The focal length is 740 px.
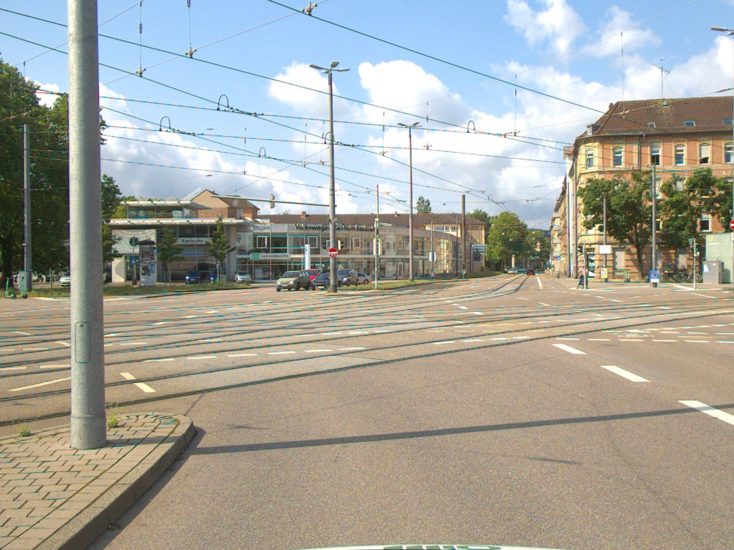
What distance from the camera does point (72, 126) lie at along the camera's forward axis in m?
67.8

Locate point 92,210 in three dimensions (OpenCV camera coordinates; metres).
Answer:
(-24.86, -5.58, 68.40)

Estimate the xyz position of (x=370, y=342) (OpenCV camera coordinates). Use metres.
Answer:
(0.09, 1.38, 15.98)

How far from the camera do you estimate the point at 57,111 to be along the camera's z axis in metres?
70.7

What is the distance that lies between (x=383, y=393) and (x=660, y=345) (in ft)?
26.7

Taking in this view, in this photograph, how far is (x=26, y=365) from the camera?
12.7 metres

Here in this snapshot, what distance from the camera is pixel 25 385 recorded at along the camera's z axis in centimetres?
1026

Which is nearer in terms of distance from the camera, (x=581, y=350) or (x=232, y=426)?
(x=232, y=426)

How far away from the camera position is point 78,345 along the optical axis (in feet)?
52.7

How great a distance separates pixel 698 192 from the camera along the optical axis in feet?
244

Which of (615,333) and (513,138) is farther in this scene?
(513,138)

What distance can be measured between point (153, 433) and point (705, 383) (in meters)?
7.74

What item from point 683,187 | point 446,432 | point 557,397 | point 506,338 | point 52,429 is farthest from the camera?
point 683,187

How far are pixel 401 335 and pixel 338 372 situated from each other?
6429mm

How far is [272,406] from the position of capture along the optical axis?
336 inches

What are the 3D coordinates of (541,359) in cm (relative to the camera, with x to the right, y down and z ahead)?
(305, 140, 1282)

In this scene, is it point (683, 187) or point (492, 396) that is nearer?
point (492, 396)

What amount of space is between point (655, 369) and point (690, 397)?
2506mm

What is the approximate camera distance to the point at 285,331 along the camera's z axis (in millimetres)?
19056

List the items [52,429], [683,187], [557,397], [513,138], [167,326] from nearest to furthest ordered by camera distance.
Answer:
[52,429]
[557,397]
[167,326]
[513,138]
[683,187]

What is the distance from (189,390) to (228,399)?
1.01m

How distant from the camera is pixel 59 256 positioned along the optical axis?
6970cm

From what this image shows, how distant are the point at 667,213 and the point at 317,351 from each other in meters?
69.8
